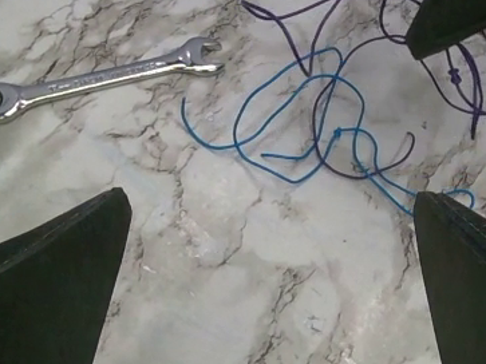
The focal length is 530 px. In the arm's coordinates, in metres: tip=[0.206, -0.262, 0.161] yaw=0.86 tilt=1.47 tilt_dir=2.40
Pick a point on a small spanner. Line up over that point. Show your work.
Small spanner: pixel (15, 98)
Where the gripper would land: (199, 331)
Error right in the image ~ -0.116 m
Error up in the image ~ 0.114 m
Image right, in the arm's axes = (cos(yaw), sin(yaw)) = (cos(0.86), sin(0.86)) = (0.652, 0.758)
Image up, in the arm's axes = (-sin(yaw), cos(yaw)) = (-0.758, 0.652)
Move = error right * image right + error up * image up = -0.116 * (0.652, 0.758) + 0.114 * (-0.758, 0.652) = (-0.162, -0.014) m
Goal = tip + move = (0.206, -0.262) + (-0.162, -0.014) = (0.044, -0.276) m
Length of the move = sqrt((-0.162)**2 + (-0.014)**2) = 0.163 m
Lined up to begin with (within 0.02 m)? 0.163 >= 0.02, so no
